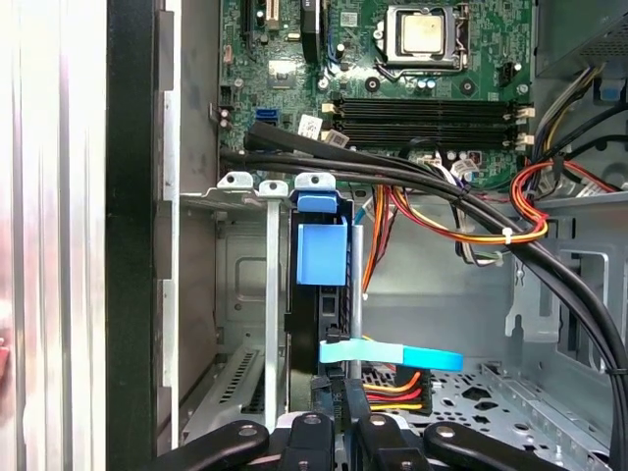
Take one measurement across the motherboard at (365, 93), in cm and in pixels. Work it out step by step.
True span ≈ 24.3 cm
Endpoints: (220, 93), (529, 93)
Span in pixels = 529 - 220 = 309 px
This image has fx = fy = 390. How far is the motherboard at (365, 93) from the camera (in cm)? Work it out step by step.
Depth = focal length · true span / span in pixels = 390 · 24.3 / 309 = 30.7 cm
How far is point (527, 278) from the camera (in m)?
0.266
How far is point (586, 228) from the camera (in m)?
0.242
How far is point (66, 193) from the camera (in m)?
0.325
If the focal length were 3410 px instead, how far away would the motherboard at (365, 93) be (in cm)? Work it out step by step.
Depth = focal length · true span / span in pixels = 3410 · 24.3 / 309 = 268.2 cm
